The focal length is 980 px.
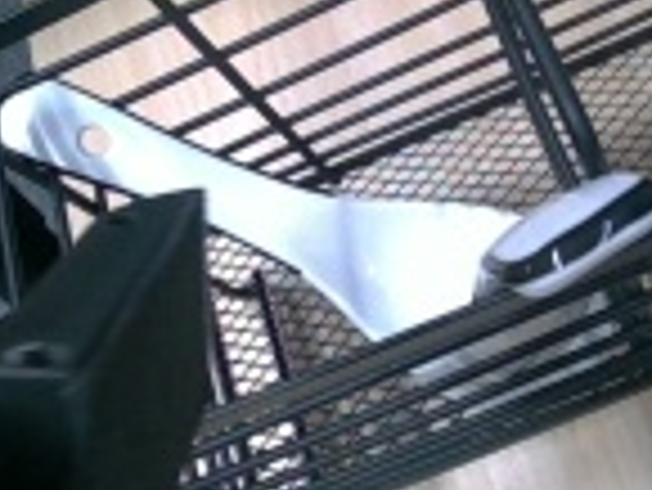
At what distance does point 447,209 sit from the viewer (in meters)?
0.209

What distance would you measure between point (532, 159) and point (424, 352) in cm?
15.1

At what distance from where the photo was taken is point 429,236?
20.7 cm

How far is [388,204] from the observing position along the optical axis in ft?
0.683

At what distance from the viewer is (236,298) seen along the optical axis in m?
0.279

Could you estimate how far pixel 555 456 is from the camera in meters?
0.241

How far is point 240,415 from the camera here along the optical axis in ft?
0.426

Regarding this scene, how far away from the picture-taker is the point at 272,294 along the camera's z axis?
0.278m

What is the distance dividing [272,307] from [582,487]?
0.096m

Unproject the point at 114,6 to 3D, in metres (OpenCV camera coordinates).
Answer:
(-0.072, -0.082, 0.337)

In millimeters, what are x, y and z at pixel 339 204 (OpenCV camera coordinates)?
(3, -9, 206)

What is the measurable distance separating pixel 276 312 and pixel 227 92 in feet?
0.254

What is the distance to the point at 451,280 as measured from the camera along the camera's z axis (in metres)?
0.206

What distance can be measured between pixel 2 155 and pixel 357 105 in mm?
126

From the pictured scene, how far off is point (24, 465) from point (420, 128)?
0.700ft

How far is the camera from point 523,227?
0.127 m

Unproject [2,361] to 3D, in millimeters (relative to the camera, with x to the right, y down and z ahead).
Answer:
(-22, 8, 70)
